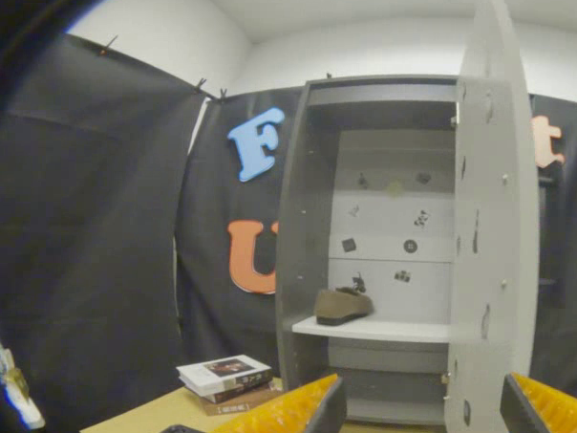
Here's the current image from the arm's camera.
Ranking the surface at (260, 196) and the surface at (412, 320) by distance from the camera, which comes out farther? The surface at (260, 196).
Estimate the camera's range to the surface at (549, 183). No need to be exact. About 88 cm.
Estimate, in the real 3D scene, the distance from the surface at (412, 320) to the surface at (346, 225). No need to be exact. About 36 cm.
